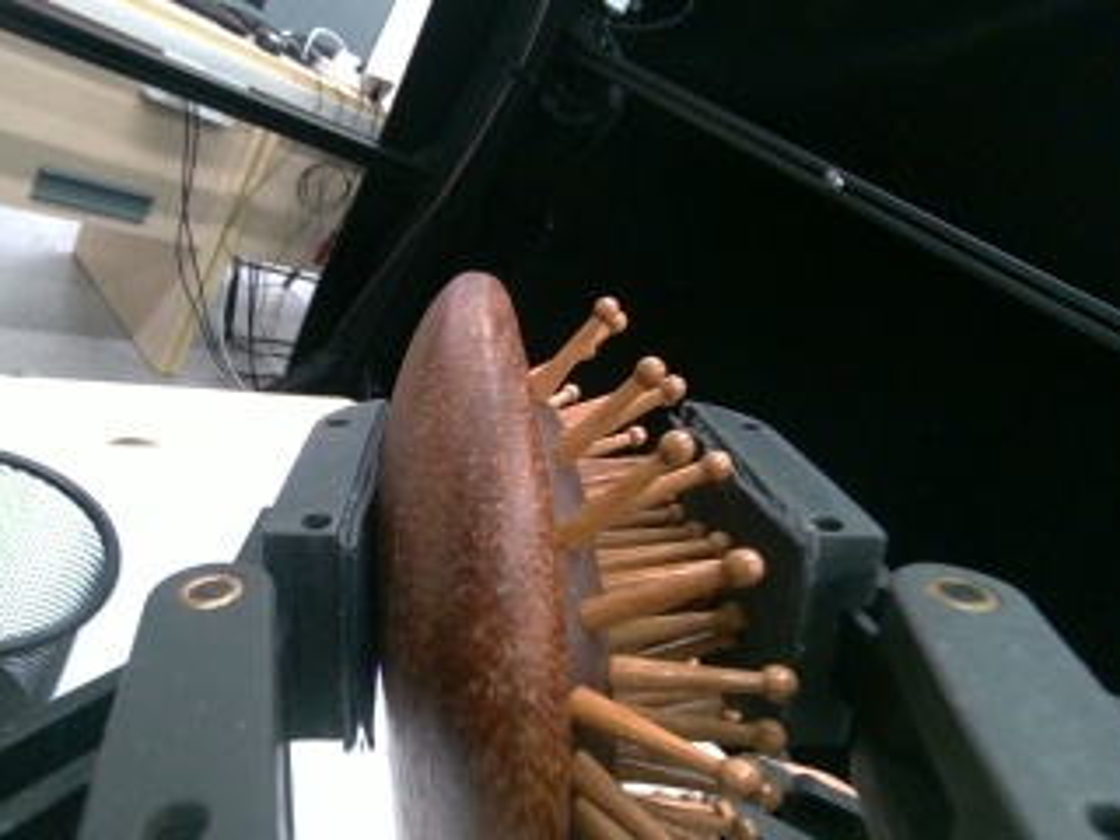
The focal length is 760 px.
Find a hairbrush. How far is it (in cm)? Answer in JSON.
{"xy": [467, 579], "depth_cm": 7.2}
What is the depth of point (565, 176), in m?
1.489
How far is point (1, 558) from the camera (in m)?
0.249
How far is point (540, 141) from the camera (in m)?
1.467
